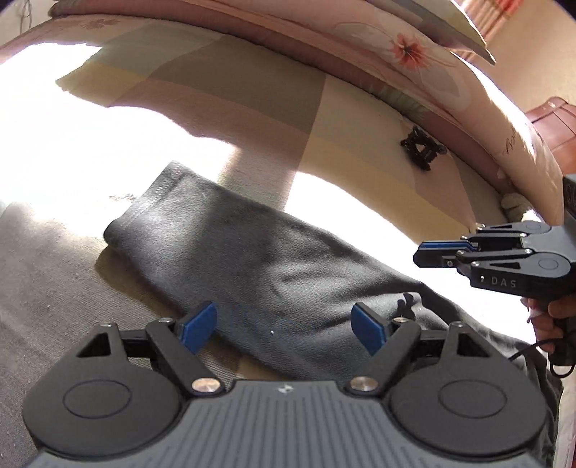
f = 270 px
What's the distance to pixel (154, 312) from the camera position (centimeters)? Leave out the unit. 15.5
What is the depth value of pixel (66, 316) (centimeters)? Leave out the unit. 12.7
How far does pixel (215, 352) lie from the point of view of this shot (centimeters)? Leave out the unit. 15.7
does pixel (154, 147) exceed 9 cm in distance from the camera yes
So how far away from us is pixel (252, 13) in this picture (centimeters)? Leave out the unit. 39.4
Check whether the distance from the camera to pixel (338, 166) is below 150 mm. no
